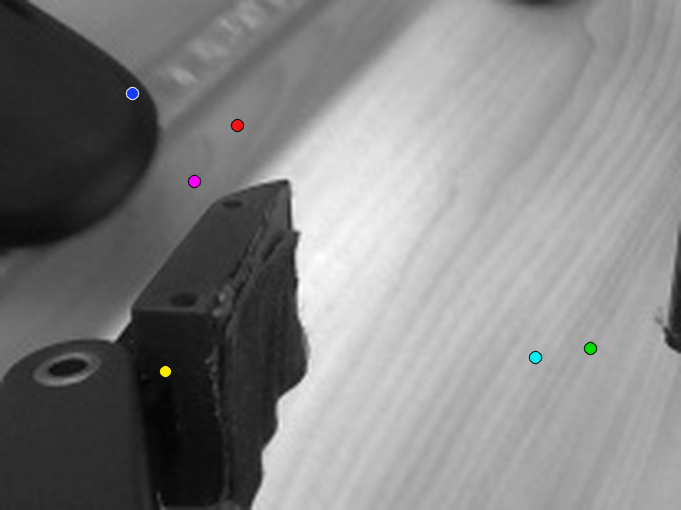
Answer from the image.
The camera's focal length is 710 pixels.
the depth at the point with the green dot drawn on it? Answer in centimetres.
27.4 centimeters.
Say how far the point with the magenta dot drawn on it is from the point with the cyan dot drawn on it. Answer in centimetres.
14.9 centimeters.
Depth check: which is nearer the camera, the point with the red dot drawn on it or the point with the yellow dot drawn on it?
The point with the yellow dot drawn on it.
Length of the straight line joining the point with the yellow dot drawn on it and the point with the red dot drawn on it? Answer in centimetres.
23.5 centimeters.
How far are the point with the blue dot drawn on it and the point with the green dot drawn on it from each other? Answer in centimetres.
19.7 centimeters.
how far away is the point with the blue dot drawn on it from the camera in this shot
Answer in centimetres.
25.9 centimeters.
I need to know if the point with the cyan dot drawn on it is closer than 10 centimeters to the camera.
No.
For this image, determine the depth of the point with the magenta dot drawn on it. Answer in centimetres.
28.6 centimeters.
